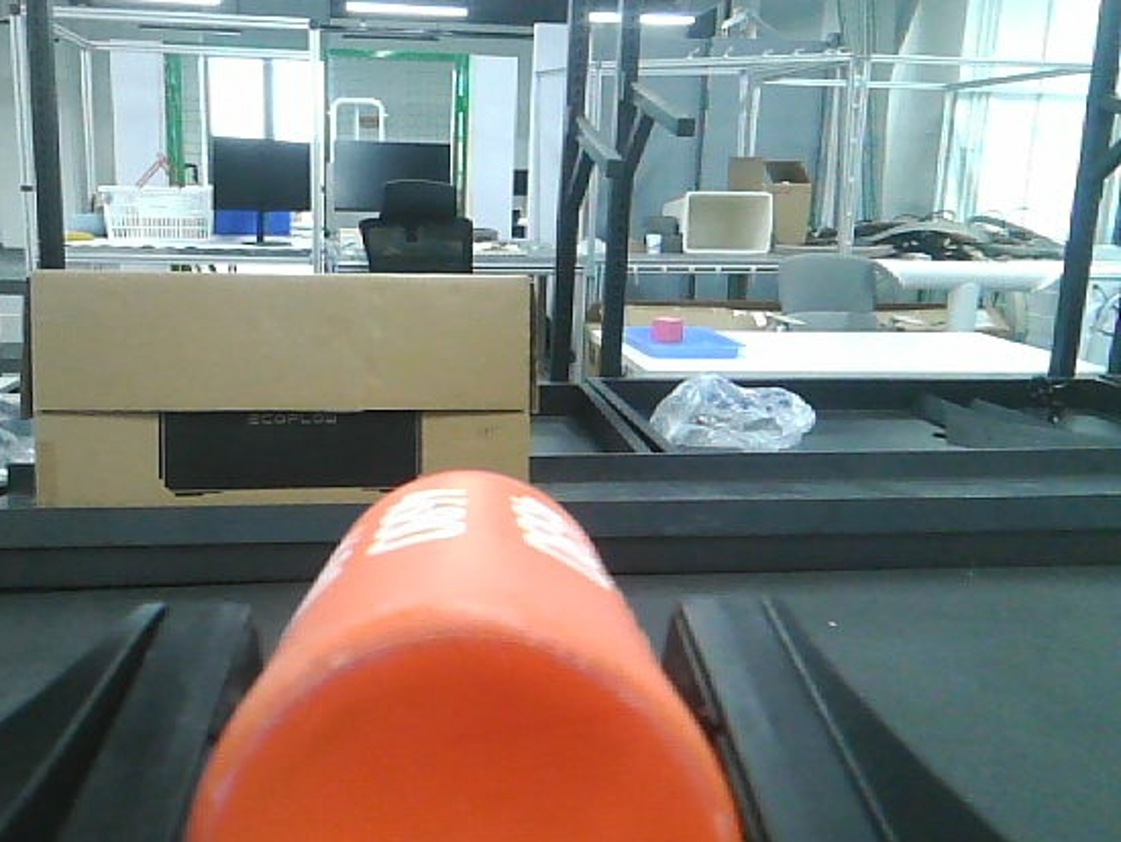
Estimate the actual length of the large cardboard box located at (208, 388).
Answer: around 17.4 inches
